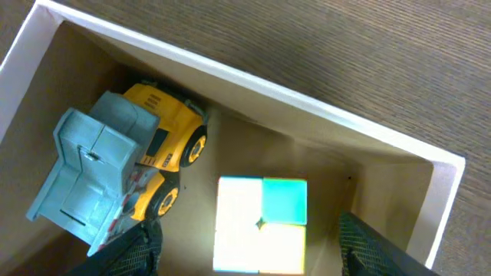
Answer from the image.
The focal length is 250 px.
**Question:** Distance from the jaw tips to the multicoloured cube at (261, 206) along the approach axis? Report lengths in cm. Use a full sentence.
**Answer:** The approach-axis offset between the TCP and the multicoloured cube at (261, 206) is 3.9 centimeters.

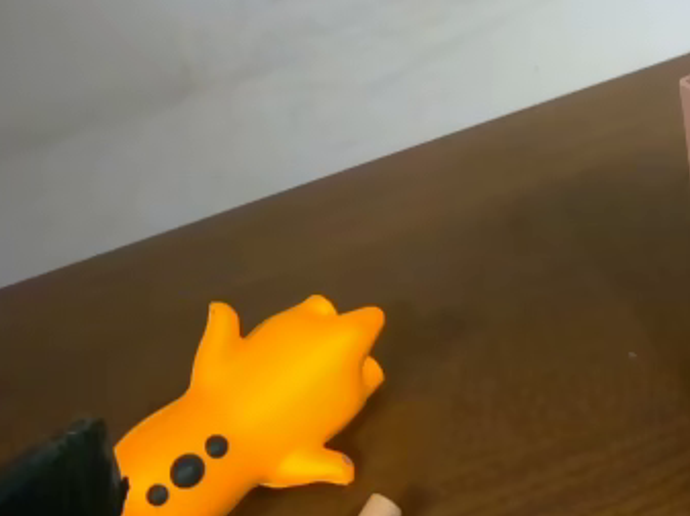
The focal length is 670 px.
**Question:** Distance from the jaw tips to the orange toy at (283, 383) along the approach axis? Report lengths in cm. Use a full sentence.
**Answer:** The approach-axis offset between the TCP and the orange toy at (283, 383) is 17.3 centimeters.

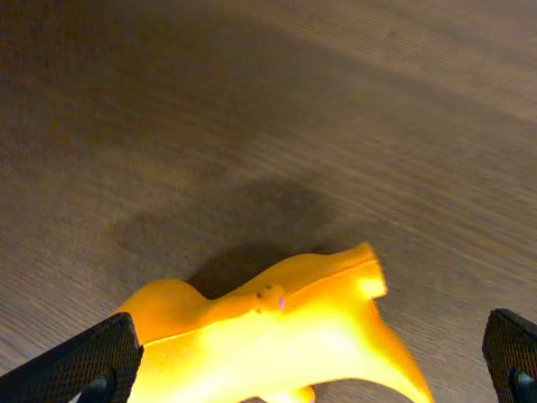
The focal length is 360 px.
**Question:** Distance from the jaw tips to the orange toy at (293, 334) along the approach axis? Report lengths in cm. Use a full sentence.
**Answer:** The approach-axis offset between the TCP and the orange toy at (293, 334) is 4.2 centimeters.

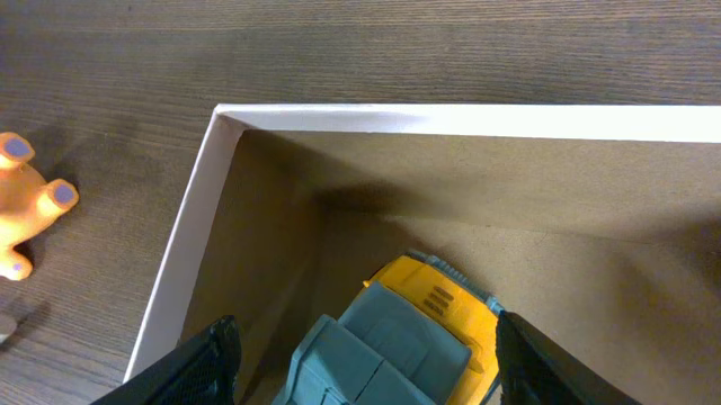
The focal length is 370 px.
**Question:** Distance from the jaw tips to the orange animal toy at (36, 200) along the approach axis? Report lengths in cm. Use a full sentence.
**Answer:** The approach-axis offset between the TCP and the orange animal toy at (36, 200) is 15.3 centimeters.

